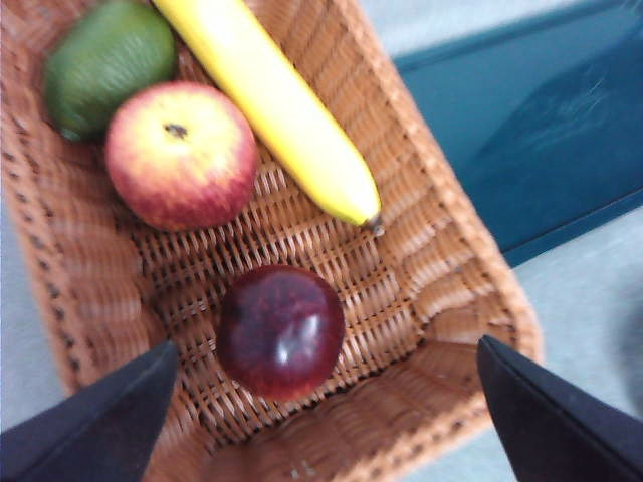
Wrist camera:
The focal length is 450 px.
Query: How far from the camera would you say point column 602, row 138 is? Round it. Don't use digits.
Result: Thirty-three centimetres
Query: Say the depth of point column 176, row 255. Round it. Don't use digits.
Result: Twenty-five centimetres
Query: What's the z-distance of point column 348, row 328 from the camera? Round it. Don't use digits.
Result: Twenty-five centimetres
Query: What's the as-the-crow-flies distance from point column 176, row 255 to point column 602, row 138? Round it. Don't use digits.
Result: Thirty centimetres
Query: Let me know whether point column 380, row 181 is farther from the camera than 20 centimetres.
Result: Yes
